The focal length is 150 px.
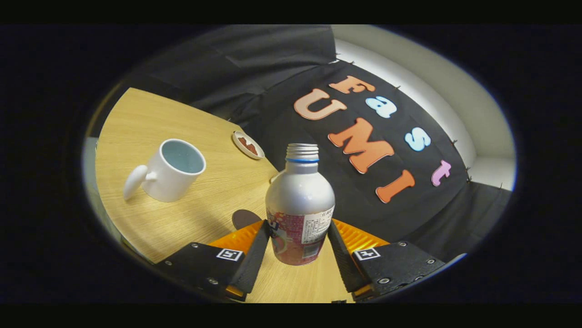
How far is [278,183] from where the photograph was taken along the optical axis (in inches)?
4.65

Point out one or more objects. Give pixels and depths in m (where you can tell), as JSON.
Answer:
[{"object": "coaster", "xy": [248, 145]}, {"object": "juice bottle", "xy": [300, 205], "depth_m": 0.106}, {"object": "counter", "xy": [182, 209]}, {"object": "white mug", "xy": [170, 169], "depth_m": 0.121}]

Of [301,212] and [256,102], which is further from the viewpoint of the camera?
[256,102]

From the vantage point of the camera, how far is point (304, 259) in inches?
4.93

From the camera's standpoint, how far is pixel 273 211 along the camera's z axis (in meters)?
0.114

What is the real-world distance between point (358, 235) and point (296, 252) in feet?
0.205

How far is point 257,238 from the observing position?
0.102 meters

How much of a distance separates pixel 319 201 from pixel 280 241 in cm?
6.2

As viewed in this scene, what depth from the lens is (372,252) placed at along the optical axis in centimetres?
6.7

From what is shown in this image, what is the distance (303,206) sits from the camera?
0.347ft

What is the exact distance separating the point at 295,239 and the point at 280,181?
6.1cm

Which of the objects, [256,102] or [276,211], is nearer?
[276,211]

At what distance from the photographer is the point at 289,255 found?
12.3cm

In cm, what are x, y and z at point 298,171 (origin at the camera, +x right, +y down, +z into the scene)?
(0.2, 0.5, 11.5)

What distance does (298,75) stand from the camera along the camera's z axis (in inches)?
35.16

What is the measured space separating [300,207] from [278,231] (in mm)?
37

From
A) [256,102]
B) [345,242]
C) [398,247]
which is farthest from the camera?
[256,102]

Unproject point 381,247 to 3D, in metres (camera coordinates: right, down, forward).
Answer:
(0.058, 0.063, 0.070)
